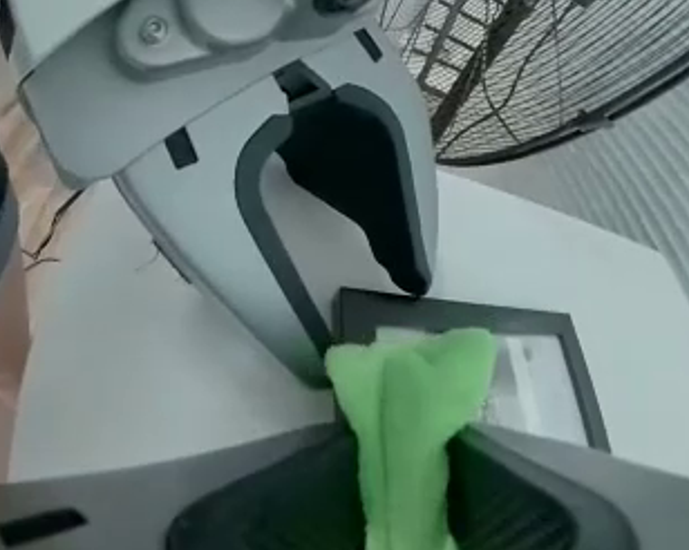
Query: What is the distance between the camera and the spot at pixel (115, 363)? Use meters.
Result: about 0.118m
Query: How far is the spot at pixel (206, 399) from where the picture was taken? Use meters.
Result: about 0.122m
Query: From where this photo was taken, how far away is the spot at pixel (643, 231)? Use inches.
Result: about 16.7in
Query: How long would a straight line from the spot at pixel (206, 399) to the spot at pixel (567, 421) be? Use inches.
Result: about 6.9in
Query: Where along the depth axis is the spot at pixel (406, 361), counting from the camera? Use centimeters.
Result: about 10.7cm
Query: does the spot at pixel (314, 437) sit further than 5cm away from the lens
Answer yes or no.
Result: yes
